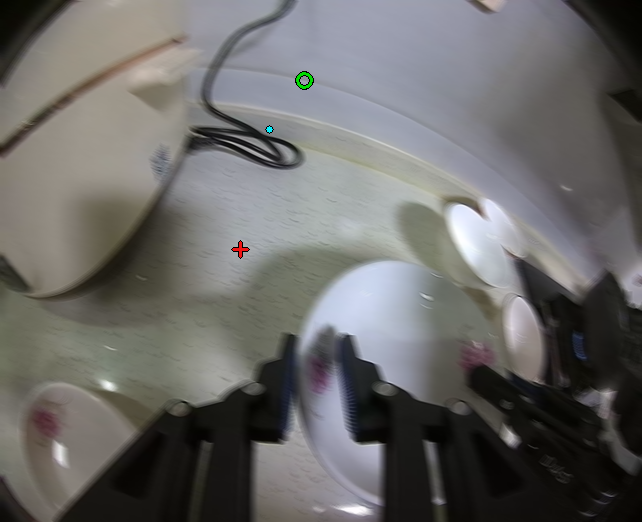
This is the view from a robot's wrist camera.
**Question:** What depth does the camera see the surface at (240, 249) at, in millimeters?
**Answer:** 211 millimetres

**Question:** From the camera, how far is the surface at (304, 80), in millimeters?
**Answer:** 236 millimetres

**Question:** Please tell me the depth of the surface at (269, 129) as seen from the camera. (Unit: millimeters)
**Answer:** 288 millimetres

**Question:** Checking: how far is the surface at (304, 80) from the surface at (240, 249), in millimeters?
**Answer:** 224 millimetres

